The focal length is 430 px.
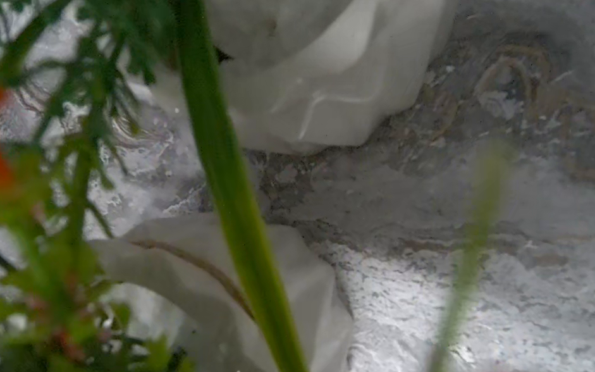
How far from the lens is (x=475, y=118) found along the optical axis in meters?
0.148

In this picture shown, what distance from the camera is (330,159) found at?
16.0 cm

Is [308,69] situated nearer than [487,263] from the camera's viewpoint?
Yes

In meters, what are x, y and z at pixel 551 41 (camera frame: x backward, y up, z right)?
(-0.144, 0.039, 0.077)

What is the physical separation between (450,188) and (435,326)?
0.147ft

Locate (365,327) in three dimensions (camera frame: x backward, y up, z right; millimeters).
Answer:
(-155, -50, 25)

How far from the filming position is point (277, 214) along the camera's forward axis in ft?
0.541

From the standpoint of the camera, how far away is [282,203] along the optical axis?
164mm

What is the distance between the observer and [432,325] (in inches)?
5.89

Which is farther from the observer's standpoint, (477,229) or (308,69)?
(477,229)

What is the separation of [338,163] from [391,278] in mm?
43

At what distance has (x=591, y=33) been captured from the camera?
14.2 centimetres

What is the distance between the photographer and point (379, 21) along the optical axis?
3.33 inches

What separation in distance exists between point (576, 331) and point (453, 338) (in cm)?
3.7

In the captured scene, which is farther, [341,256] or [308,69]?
[341,256]

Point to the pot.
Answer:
(248, 369)

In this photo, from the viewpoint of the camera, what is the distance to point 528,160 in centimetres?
14.5

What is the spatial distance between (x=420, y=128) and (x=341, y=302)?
63mm
